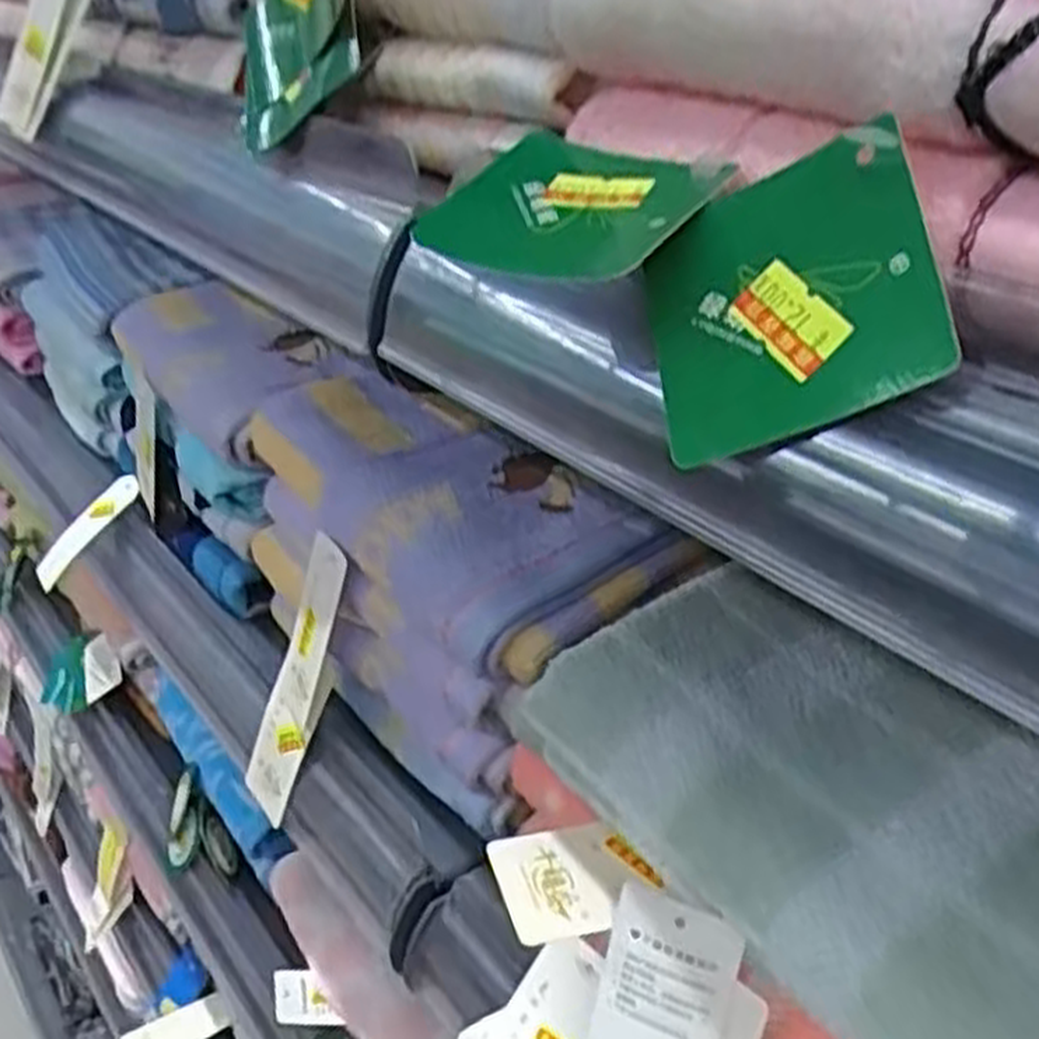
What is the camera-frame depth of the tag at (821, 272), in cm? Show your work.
Edge pixels: (652, 340), (935, 258)
Actual size parallel to the image plane ≈ 5.1 cm
Size in pixels = √((935 - 652)² + (340 - 258)²) = 295 px
Focal length ≈ 1020 px
Distance = focal length · actual size / size in pixels = 1020 · 5.1 / 295 = 17.6 cm
